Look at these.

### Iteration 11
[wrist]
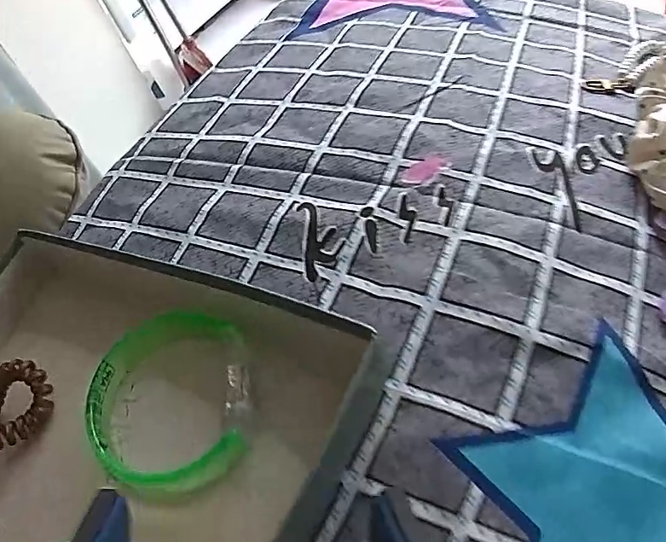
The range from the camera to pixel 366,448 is 18.4 centimeters.
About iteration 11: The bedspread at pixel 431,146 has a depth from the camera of 27.3 centimeters.

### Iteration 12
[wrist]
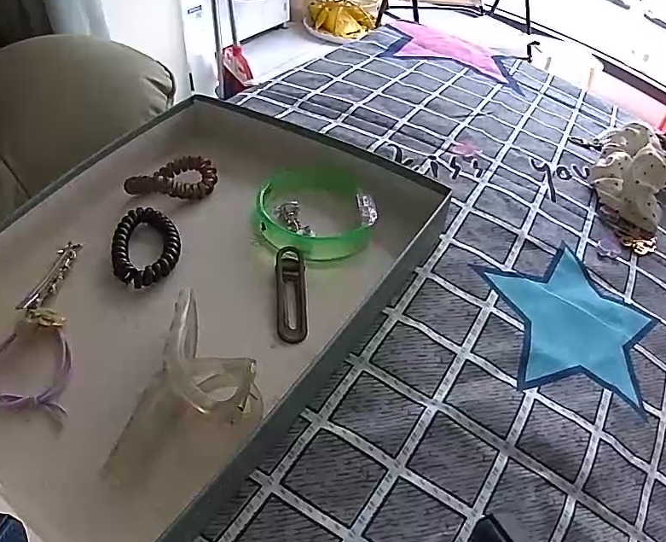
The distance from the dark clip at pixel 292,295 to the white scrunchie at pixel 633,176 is 29.3 centimeters.
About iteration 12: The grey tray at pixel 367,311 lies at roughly 25.4 centimeters from the camera.
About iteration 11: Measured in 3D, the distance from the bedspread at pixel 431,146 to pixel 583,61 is 14.8 centimeters.
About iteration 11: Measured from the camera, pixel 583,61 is 30.9 centimeters away.
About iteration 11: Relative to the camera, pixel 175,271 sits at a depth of 20.9 centimeters.
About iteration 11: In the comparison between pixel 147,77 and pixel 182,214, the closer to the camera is pixel 182,214.
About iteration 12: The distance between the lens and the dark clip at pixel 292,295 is 28.6 centimeters.
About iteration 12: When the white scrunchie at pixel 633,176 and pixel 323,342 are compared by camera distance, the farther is the white scrunchie at pixel 633,176.
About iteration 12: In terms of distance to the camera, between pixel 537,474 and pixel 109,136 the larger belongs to pixel 109,136.
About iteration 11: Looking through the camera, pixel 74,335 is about 23.6 centimeters away.
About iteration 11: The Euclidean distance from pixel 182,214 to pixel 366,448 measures 16.4 centimeters.
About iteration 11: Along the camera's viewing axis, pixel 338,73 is 33.6 centimeters out.
